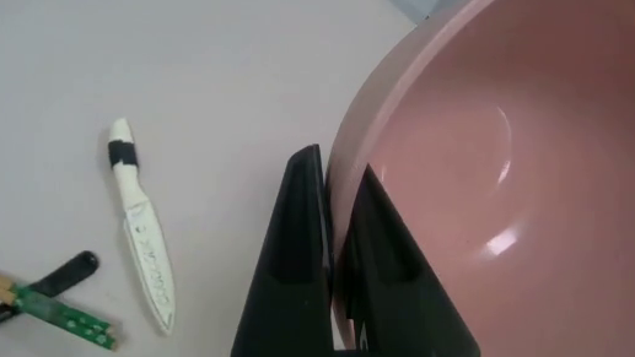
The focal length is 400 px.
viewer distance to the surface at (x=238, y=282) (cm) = 32.9
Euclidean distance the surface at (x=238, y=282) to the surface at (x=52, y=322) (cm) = 13.4
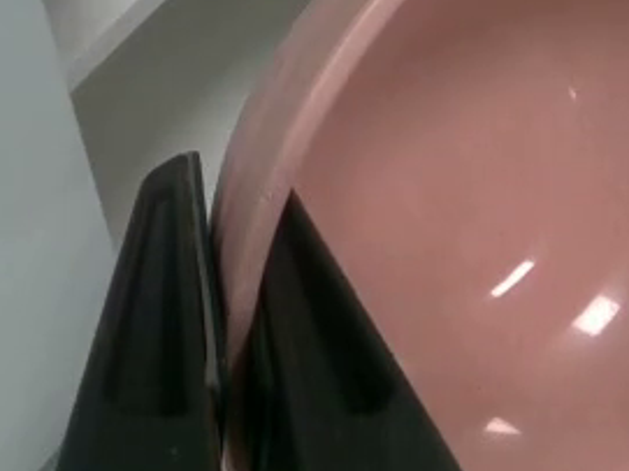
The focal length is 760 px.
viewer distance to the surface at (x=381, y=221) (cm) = 15.0
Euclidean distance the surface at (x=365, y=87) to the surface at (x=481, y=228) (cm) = 4.5
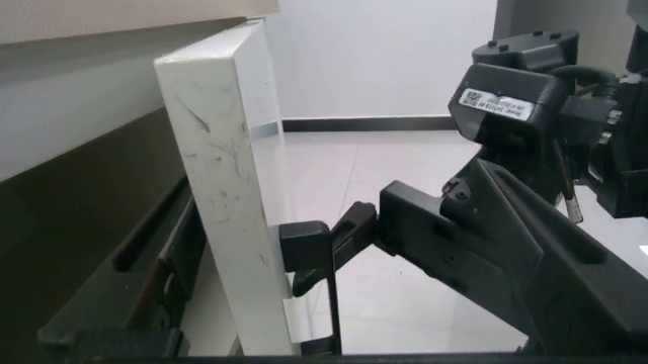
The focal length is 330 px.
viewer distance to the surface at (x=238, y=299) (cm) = 11.7
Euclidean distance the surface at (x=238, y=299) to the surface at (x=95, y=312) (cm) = 5.3
